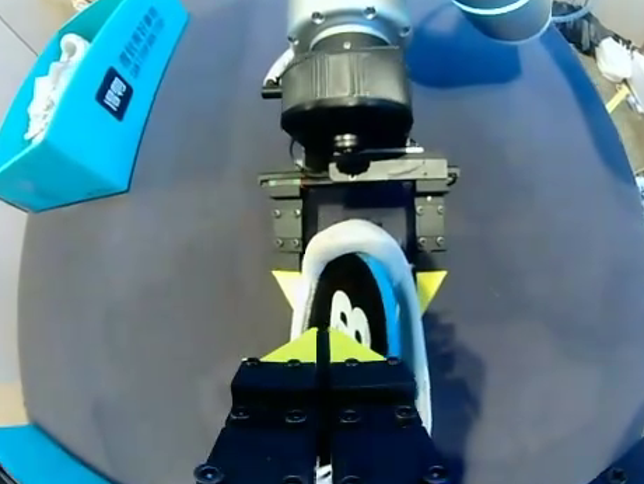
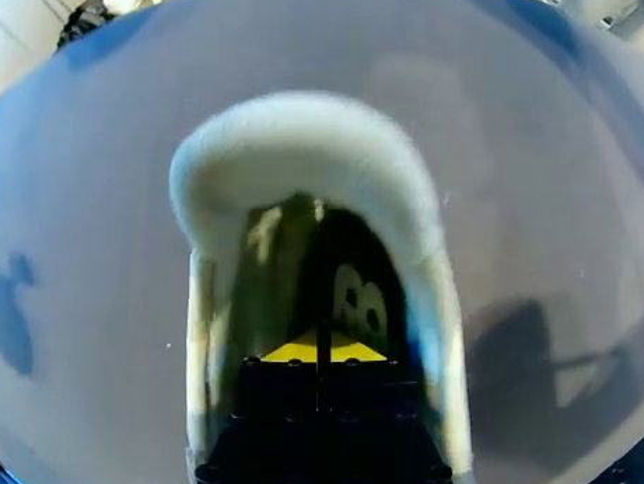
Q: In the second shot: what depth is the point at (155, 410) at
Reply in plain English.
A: 15.0 centimeters.
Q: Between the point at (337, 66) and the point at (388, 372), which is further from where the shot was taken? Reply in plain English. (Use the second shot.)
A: The point at (337, 66) is more distant.
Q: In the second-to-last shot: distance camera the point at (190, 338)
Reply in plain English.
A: That's 25.3 centimeters.
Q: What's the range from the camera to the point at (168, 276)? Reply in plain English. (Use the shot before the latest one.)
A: Roughly 27.1 centimeters.
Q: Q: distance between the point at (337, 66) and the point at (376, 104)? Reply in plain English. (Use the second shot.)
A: Roughly 3.9 centimeters.
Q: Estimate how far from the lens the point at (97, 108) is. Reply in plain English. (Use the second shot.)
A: Maybe 17.9 centimeters.
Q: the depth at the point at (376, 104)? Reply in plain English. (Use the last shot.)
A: Depth: 16.4 centimeters.
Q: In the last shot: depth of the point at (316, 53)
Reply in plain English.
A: Its depth is about 17.1 centimeters.
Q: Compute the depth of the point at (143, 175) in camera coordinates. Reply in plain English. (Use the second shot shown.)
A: 16.8 centimeters, roughly.
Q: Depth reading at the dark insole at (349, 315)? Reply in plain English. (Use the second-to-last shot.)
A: Approximately 12.8 centimeters.
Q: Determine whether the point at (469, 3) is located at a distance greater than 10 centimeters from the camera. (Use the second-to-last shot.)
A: yep
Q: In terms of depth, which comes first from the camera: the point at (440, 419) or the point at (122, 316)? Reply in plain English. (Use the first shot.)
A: the point at (440, 419)
